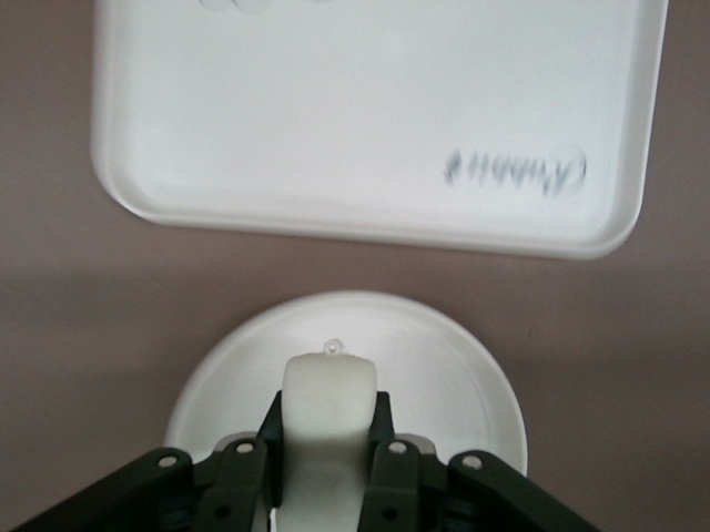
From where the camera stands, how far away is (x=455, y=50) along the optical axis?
242 millimetres

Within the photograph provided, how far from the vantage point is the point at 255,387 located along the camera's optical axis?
242 millimetres

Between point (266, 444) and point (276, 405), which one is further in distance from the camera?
point (276, 405)

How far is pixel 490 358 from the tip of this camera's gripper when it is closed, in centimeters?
11.2

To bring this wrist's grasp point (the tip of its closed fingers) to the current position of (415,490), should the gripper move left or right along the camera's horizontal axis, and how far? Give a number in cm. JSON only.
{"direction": "right", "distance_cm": 2.3}

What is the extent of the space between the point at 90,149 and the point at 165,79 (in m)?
0.056

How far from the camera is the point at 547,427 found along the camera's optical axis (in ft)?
0.871

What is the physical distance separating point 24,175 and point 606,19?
1.111ft

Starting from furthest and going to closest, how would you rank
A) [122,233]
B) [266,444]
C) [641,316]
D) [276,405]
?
[641,316], [122,233], [276,405], [266,444]

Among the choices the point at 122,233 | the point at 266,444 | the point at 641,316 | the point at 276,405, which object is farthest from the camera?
the point at 641,316

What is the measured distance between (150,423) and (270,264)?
0.116 m

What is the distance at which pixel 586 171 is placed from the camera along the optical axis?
0.255 metres

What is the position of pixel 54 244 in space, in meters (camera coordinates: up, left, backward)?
(0.015, 0.167, -0.234)

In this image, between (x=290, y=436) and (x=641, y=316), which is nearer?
(x=290, y=436)

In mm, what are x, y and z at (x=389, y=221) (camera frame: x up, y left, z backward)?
(29, -18, -247)

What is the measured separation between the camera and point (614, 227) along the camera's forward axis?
0.849 feet

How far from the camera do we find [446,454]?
255 millimetres

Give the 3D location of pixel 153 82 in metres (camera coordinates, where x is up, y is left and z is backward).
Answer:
(0.100, 0.109, -0.226)

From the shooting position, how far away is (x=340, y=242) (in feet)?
0.809

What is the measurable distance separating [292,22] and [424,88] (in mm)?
80

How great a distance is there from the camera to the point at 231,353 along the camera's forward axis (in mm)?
232

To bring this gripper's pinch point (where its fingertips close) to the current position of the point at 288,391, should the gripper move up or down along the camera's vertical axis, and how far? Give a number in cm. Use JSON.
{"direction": "up", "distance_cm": 2.3}

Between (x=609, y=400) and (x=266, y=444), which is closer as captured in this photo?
(x=266, y=444)

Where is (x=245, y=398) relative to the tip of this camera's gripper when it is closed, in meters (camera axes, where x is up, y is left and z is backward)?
(-0.010, 0.053, -0.077)

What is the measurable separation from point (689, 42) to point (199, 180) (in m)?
0.296

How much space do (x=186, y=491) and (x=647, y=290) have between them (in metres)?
0.275

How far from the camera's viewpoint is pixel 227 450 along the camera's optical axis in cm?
11.8
